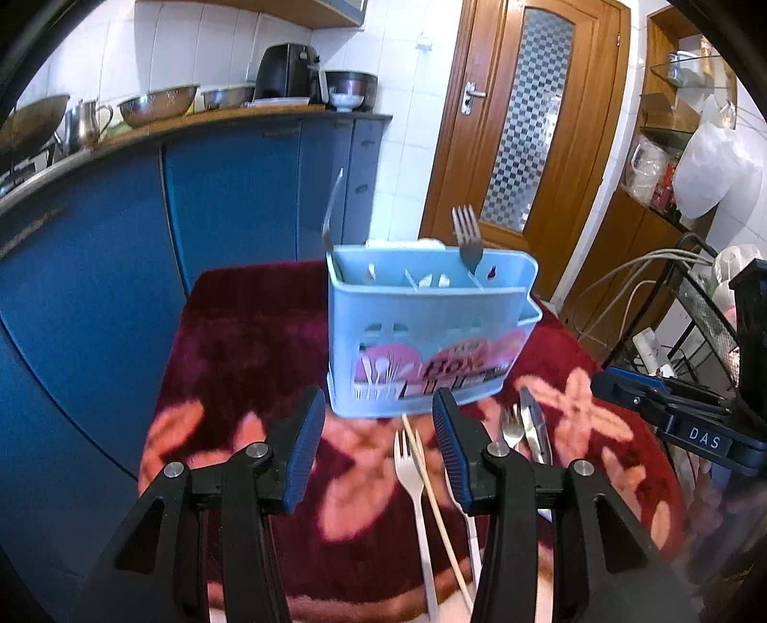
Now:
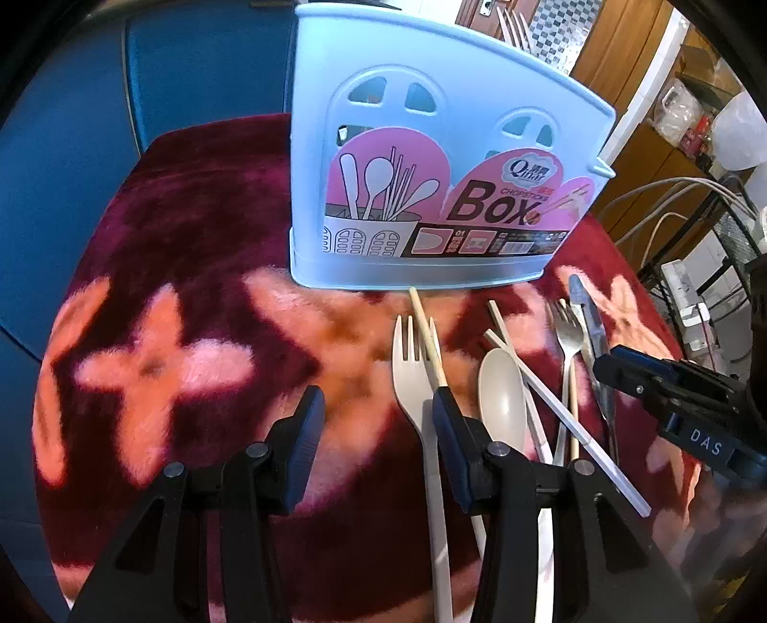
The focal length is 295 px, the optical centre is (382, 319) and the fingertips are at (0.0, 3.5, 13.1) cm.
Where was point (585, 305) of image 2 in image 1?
[531, 406]
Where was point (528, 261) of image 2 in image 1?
[486, 384]
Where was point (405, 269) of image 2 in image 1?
[401, 403]
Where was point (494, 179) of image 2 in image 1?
[445, 357]
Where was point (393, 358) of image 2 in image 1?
[394, 457]
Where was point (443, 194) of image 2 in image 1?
[417, 368]
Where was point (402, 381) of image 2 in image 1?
[400, 469]
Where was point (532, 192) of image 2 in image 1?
[473, 354]
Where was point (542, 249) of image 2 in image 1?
[494, 376]
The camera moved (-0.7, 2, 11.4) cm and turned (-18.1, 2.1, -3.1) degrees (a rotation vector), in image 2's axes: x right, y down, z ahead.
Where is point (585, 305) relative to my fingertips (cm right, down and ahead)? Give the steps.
Match in image 1: (531, 406)
Lens distortion: too large to triangulate
Depth by eye: about 18.2 cm
Right of the camera: about 15.1 cm
Down from the camera: about -1.1 cm
Offset = (right, down, depth) - fingertips = (15.1, -1.1, 18.2) - (0.0, 3.5, 13.1) = (15.1, -4.6, 5.1) cm
Between the fingers? no
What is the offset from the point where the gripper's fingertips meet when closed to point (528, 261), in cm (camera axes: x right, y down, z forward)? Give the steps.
Match in image 1: (486, 384)
Lens distortion: too large to triangulate
Depth by eye: about 18.6 cm
Right of the camera: about 10.2 cm
Down from the camera: about -4.1 cm
Offset = (right, down, depth) - fingertips = (10.2, -4.1, 18.6) - (0.0, 3.5, 13.1) = (10.2, -7.6, 5.5) cm
Between the fingers? no
